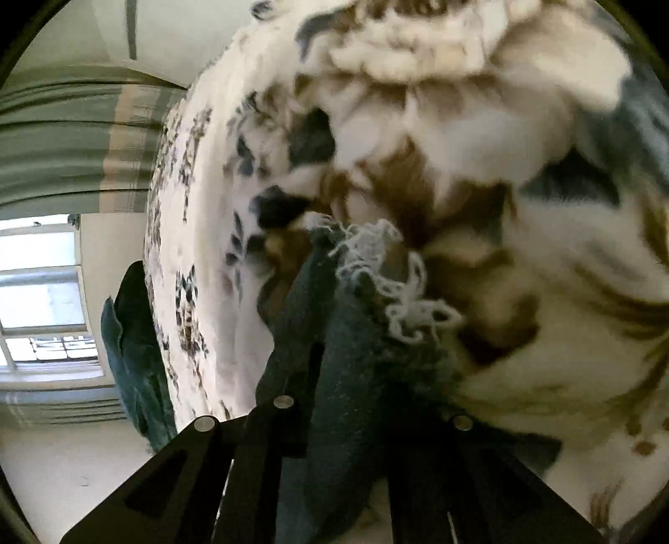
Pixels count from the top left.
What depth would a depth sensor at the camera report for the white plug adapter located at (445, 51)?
Not in view.
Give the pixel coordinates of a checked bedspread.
No checked bedspread in view.
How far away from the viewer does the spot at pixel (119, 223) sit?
Around 105.1 cm.
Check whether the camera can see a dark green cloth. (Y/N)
Y.
